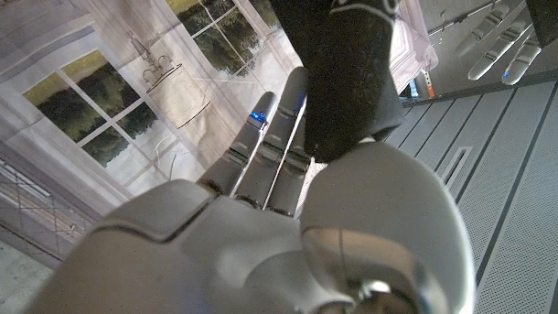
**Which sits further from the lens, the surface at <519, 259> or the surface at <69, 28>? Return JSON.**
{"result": "surface at <519, 259>"}

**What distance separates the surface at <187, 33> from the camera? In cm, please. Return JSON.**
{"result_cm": 55.3}

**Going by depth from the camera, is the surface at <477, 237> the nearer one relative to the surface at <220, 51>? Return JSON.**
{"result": false}

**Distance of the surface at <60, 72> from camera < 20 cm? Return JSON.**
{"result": false}

